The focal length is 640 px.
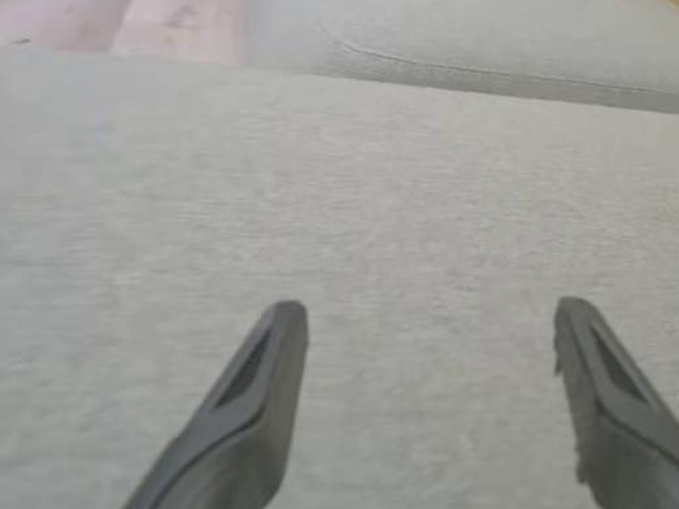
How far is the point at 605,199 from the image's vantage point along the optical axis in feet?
0.904

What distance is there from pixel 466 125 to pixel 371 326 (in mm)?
171

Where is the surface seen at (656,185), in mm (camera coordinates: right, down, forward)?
(155, -35, 294)

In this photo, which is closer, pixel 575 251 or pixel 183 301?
pixel 183 301

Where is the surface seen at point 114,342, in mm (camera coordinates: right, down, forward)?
(-60, 24, 181)

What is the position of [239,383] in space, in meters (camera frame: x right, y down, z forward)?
(-0.014, 0.018, 0.092)

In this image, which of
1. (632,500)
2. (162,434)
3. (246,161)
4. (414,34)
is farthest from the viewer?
(414,34)

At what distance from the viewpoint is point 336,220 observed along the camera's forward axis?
23.6cm

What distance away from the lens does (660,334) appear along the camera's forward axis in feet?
0.676

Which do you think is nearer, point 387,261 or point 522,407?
point 522,407

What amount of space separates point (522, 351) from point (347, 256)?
0.068 m

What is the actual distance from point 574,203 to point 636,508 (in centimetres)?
21.6

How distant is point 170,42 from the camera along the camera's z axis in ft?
4.378

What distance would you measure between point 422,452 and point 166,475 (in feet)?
0.325

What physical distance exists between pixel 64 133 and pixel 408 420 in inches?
7.28

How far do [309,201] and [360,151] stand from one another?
5.2cm

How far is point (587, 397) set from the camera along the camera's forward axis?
83mm

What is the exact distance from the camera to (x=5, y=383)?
0.550 ft

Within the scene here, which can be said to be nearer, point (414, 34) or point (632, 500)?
point (632, 500)

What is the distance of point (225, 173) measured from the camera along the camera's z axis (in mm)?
256

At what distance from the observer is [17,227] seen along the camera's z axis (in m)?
0.215

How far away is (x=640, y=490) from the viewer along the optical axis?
0.071 m

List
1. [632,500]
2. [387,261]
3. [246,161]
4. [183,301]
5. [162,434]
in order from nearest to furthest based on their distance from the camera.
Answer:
[632,500], [162,434], [183,301], [387,261], [246,161]
